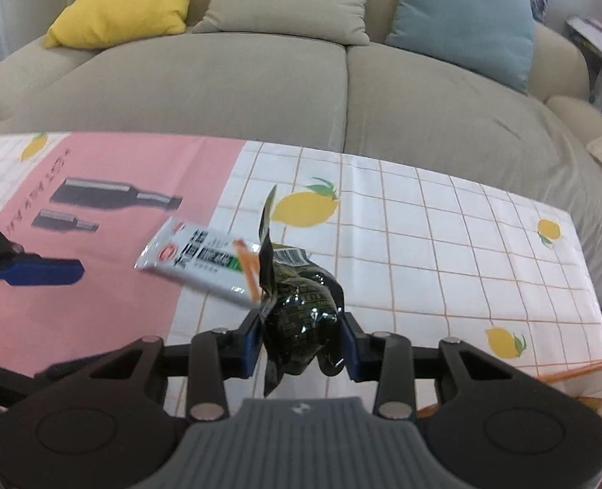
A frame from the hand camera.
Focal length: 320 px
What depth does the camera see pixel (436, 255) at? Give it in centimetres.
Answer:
29.2
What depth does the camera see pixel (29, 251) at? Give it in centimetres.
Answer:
24.1
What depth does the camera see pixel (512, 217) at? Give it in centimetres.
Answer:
34.7
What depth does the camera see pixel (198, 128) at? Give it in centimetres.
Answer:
40.0
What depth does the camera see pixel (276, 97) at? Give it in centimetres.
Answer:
46.1
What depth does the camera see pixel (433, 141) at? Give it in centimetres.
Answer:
43.2
